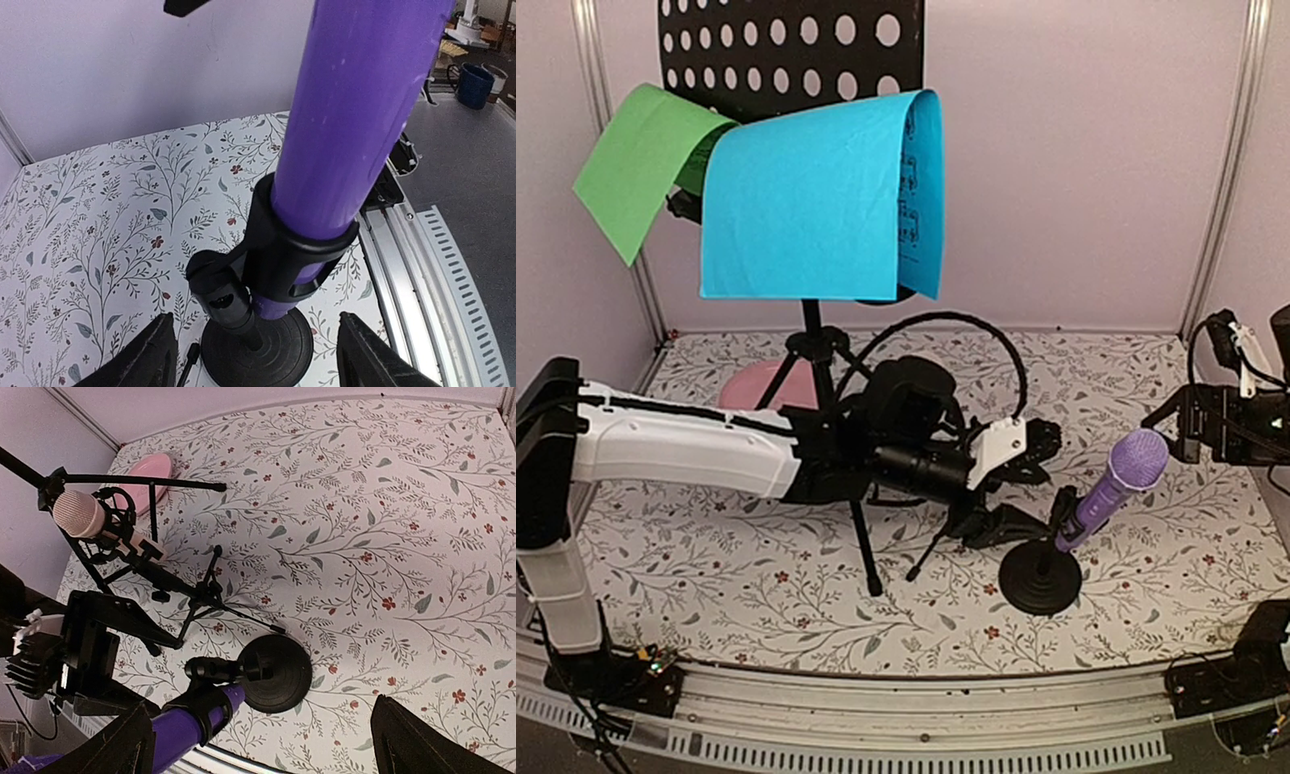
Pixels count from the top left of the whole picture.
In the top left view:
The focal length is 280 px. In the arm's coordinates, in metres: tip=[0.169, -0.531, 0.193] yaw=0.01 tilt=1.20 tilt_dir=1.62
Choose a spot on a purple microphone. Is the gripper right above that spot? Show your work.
Purple microphone: pixel (355, 121)
Where the gripper would land: (275, 371)
Gap right in the picture ≈ 0.031 m
Gap up in the picture ≈ 0.029 m
Picture right, in the arm's axes = (cos(yaw), sin(yaw)) = (cos(0.01), sin(0.01)) = (1.000, 0.010)
Picture up, in the arm's axes = (-sin(yaw), cos(yaw)) = (-0.010, 1.000)
Move = gap right × picture right + gap up × picture up = 0.031 × (1.000, 0.010) + 0.029 × (-0.010, 1.000) = (0.031, 0.029) m
New position = tip + move = (0.169, -0.531) + (0.031, 0.029) = (0.200, -0.502) m
Length of the move = √(0.031² + 0.029²) = 0.042 m
Lined up (within 0.02 m)? 0.042 ≥ 0.02, so no
